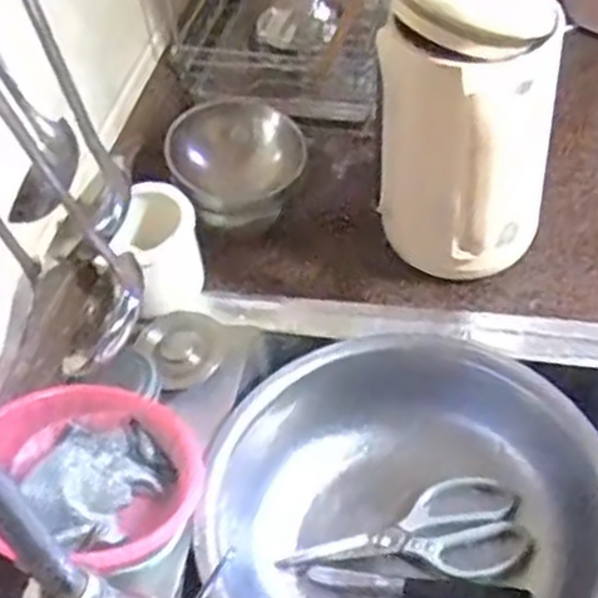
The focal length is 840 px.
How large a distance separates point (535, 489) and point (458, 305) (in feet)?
0.607

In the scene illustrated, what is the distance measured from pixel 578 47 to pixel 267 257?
0.536m

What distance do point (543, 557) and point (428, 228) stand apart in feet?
1.029

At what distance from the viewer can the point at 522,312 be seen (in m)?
0.776

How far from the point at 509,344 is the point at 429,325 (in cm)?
7.7

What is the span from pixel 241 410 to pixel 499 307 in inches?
10.29

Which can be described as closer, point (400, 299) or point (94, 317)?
point (94, 317)

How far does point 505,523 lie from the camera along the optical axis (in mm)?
732

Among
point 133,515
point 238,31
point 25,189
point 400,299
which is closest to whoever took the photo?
point 25,189

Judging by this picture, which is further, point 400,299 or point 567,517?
point 400,299

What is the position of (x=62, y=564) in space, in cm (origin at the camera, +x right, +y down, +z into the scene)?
(-14.5, 16.3, 52.1)

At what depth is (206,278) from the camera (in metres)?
0.834

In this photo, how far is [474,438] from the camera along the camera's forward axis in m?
0.758

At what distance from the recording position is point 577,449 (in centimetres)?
73.5

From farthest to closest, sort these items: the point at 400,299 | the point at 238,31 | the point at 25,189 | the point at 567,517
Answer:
1. the point at 238,31
2. the point at 400,299
3. the point at 567,517
4. the point at 25,189

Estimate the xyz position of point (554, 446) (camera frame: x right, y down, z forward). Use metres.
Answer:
(0.232, 0.134, 0.741)

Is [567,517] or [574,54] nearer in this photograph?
[567,517]

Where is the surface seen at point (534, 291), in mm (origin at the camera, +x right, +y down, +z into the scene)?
(224, -7, 783)

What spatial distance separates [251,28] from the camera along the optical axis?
38.74 inches

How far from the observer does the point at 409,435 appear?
0.769 m

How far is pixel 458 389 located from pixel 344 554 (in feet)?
0.594

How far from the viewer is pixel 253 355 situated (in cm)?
80.8

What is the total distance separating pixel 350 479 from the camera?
760 millimetres
